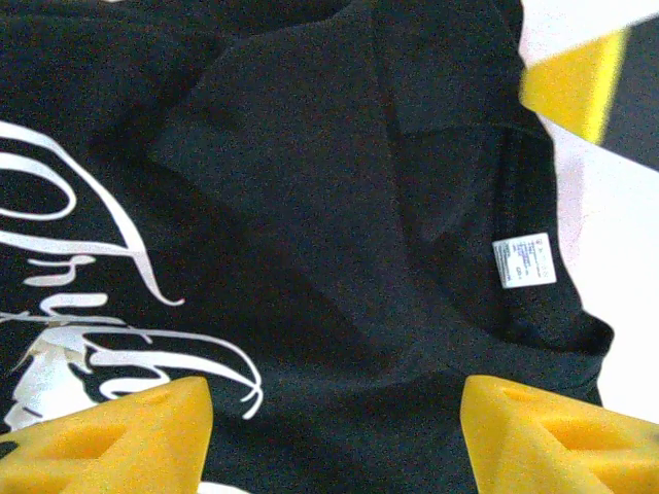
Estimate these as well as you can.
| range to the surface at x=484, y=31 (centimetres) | 18.0 |
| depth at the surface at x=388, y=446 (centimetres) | 18.6 |
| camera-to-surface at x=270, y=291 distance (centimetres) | 15.8 |
